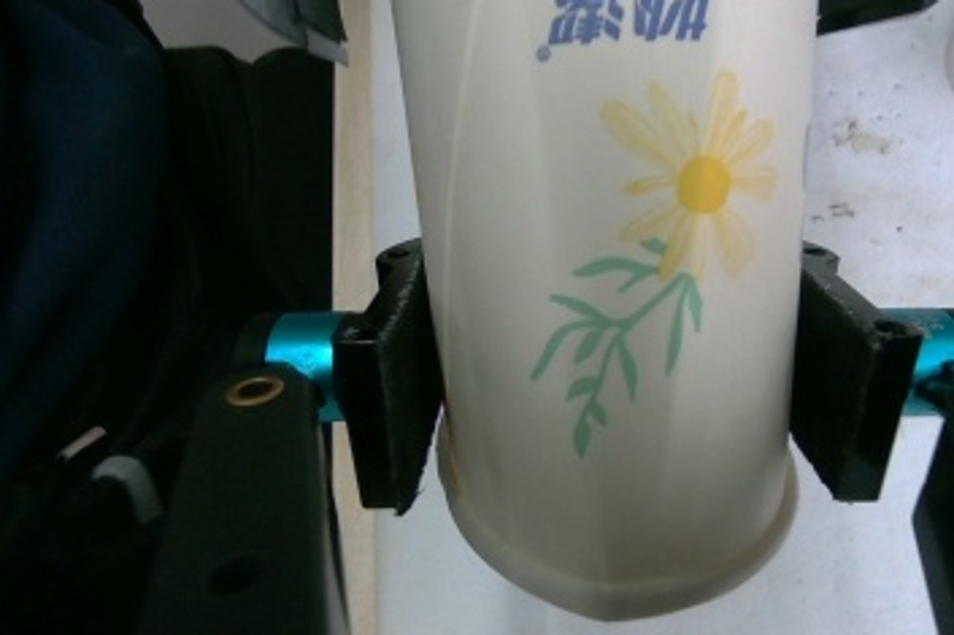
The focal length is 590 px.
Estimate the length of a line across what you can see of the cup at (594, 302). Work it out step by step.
True size: about 5.2 cm
Opposite edges: (433, 302), (795, 302)
Size in the image = 795 - 433 = 362 px
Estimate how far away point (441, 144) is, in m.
0.08
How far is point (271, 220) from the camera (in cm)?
30.2
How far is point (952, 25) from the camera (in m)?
0.23
